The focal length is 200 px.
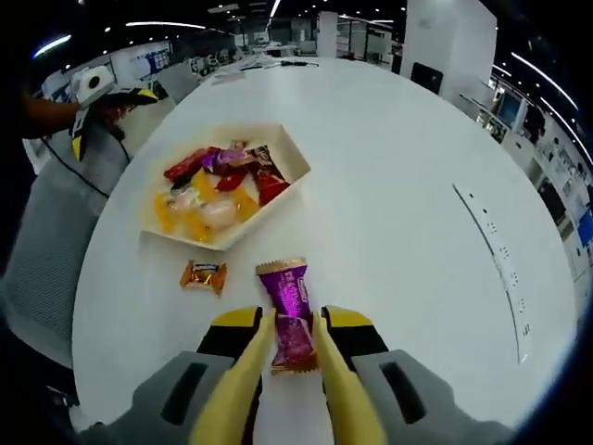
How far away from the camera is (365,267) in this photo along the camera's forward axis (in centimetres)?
16.0

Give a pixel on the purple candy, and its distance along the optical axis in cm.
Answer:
(288,312), 12.9 cm

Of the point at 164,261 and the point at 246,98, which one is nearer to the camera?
the point at 164,261

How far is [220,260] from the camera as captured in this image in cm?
16.6

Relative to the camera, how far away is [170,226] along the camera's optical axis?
17.2 cm

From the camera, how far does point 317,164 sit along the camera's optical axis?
0.244 m

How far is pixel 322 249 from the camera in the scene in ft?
0.564

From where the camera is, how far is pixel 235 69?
2.584 ft

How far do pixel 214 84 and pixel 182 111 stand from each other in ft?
1.027

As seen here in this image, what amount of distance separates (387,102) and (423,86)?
225.8cm

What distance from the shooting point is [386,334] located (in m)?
0.124

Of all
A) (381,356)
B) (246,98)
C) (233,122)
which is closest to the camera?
(381,356)

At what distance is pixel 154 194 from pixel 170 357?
0.191 meters

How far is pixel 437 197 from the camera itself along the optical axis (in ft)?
0.688

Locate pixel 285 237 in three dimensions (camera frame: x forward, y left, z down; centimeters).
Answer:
(18.0, 0.8, 1.3)

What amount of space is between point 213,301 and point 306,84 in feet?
2.053

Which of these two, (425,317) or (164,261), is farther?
(164,261)

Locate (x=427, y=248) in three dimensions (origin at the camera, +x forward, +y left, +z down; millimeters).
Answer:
(166, -137, 26)

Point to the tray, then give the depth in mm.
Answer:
(289, 173), 213 mm
